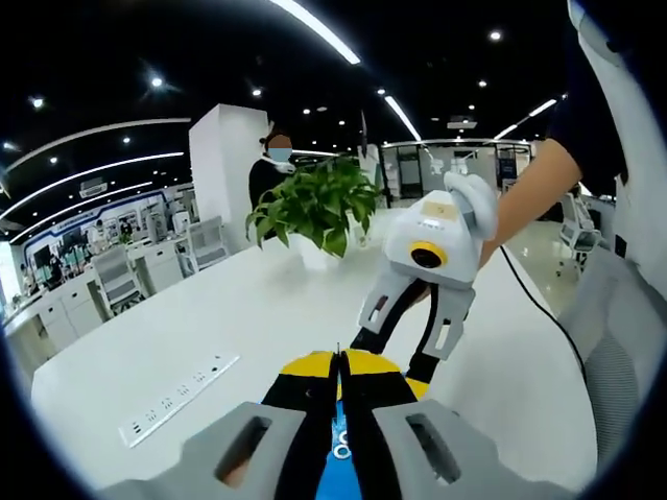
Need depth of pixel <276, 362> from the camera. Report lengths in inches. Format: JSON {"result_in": 12.6}
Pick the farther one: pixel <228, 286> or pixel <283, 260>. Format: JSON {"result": "pixel <283, 260>"}
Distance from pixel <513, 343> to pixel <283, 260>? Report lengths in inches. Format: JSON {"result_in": 30.7}
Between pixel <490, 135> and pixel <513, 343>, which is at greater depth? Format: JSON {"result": "pixel <490, 135>"}
